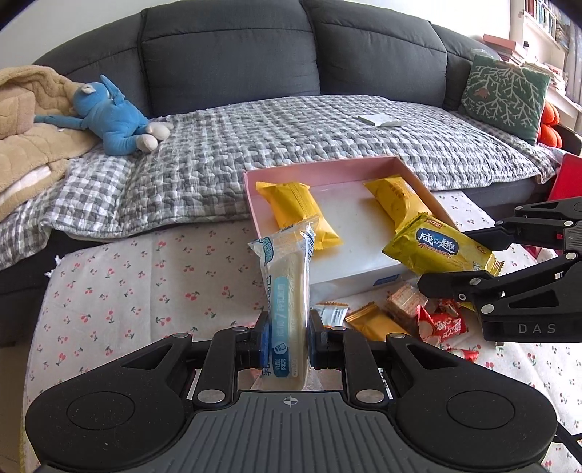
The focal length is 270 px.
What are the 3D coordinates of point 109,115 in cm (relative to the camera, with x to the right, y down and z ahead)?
(-44.1, -33.0, 48.7)

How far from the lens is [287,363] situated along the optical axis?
4.87 inches

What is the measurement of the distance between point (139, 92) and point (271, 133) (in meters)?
0.516

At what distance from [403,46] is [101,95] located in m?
1.029

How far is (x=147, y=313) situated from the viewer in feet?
0.912

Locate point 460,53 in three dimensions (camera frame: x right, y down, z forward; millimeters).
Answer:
(784, -923, 824)

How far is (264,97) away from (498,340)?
84.8 centimetres

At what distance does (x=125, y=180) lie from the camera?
0.467m

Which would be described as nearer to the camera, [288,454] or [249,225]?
[288,454]

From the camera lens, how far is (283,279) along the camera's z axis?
0.145 metres

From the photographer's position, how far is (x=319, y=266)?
1.048ft

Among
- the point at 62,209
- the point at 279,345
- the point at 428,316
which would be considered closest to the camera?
the point at 279,345

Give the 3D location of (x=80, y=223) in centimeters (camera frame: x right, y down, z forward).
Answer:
(-34.3, -4.6, 34.2)

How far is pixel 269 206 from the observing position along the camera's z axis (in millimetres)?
382

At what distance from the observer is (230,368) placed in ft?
0.243

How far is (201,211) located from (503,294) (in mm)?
370

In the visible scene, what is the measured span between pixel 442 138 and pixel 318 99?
39.4 cm

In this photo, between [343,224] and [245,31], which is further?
[245,31]

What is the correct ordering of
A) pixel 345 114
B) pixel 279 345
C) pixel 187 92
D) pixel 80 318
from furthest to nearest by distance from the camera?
1. pixel 187 92
2. pixel 345 114
3. pixel 80 318
4. pixel 279 345

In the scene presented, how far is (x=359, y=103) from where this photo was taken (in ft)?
2.346

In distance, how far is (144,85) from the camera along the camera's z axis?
25.02 inches

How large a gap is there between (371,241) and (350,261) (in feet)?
0.157
